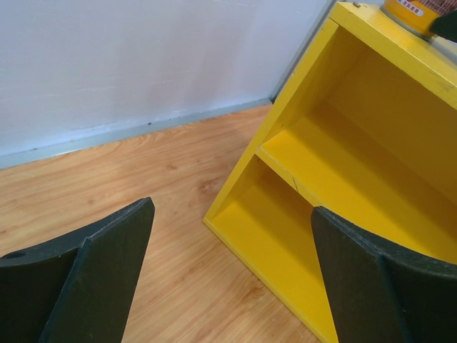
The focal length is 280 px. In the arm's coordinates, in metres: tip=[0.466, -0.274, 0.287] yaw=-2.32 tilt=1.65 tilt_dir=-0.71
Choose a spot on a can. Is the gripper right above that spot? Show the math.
Can: pixel (415, 14)
Spot straight below the gripper: (151, 338)
Offset right in the picture ≈ 0.151 m
Offset up in the picture ≈ 0.217 m
Picture right, in the arm's axes = (cos(yaw), sin(yaw)) = (cos(-2.32), sin(-2.32)) = (-0.681, -0.732)
Picture up, in the arm's axes = (-sin(yaw), cos(yaw)) = (0.732, -0.681)
Move = offset right × picture right + offset up × picture up = 0.151 × (-0.681, -0.732) + 0.217 × (0.732, -0.681) = (0.056, -0.258) m
Target = tip + move = (0.466, -0.274) + (0.056, -0.258) = (0.522, -0.532) m
Length of the move = √(0.056² + (-0.258)²) = 0.264 m
Lined up (within 0.02 m)? 0.264 ≥ 0.02, so no
